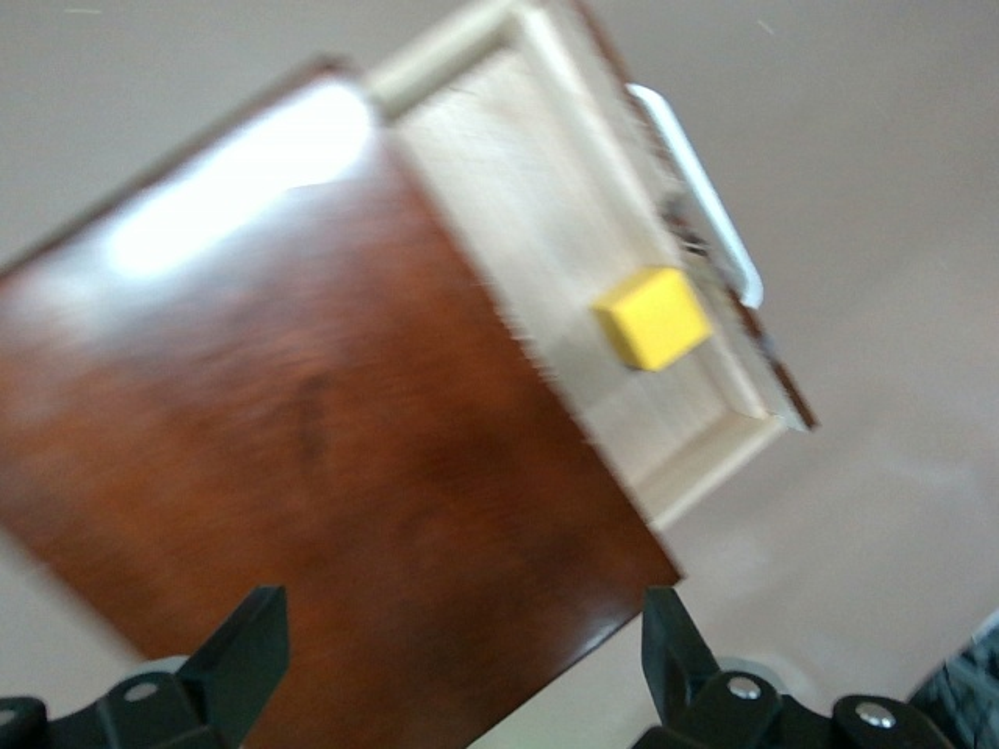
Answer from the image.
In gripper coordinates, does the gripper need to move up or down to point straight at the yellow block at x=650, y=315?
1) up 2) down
1
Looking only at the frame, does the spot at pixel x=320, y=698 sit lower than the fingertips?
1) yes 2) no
1
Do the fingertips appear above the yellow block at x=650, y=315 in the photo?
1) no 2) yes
1
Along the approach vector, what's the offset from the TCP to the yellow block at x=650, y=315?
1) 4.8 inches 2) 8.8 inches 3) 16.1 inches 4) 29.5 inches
2
